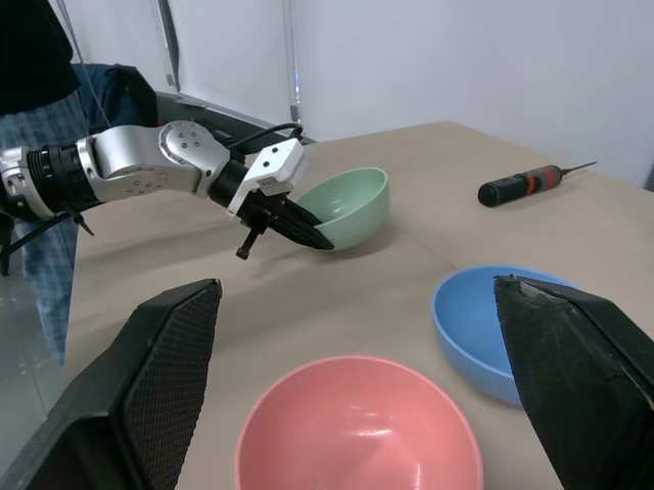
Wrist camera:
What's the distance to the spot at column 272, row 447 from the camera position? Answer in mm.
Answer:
Its depth is about 254 millimetres.
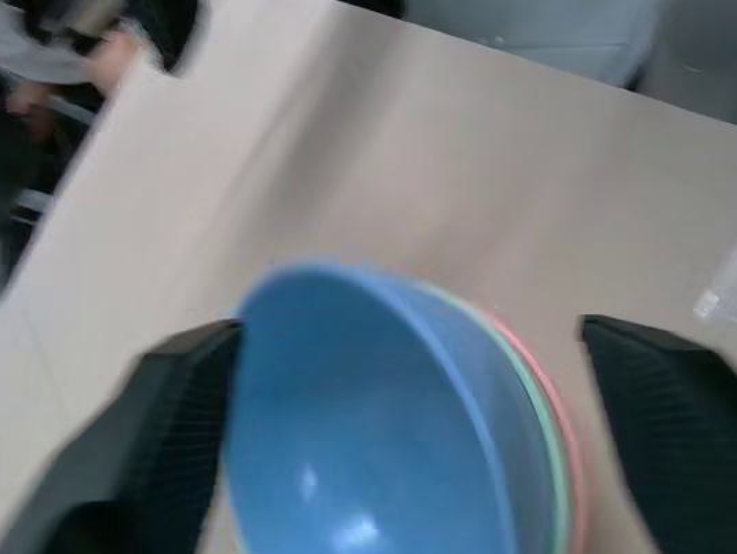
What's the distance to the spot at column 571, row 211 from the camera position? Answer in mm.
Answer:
Its depth is about 247 millimetres.
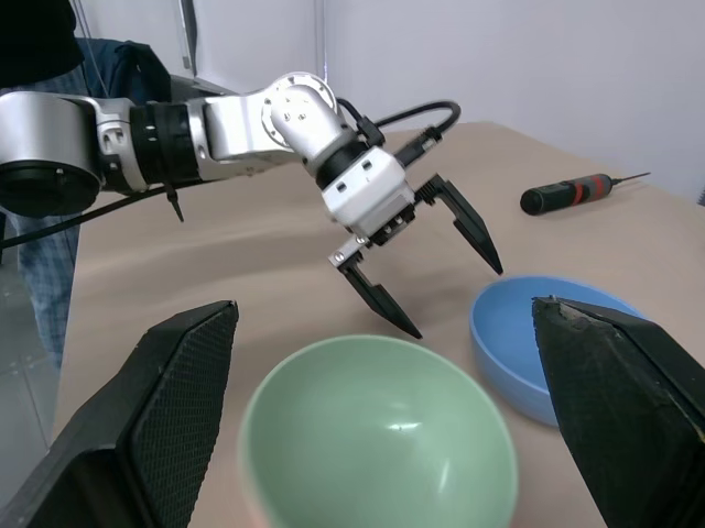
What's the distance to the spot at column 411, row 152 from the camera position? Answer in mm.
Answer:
Its depth is about 327 millimetres.
